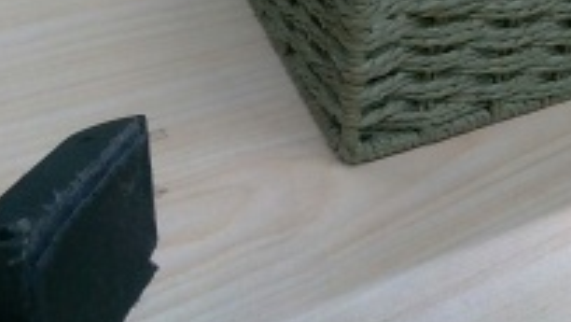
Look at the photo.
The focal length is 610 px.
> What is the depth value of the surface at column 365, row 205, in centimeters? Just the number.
21.2
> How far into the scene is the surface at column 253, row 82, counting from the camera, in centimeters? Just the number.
25.4
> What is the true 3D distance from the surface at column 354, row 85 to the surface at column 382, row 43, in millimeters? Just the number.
17
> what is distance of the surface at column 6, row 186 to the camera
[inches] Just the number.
8.8
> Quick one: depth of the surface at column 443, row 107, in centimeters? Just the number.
21.6
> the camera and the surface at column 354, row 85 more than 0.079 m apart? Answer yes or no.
Yes.
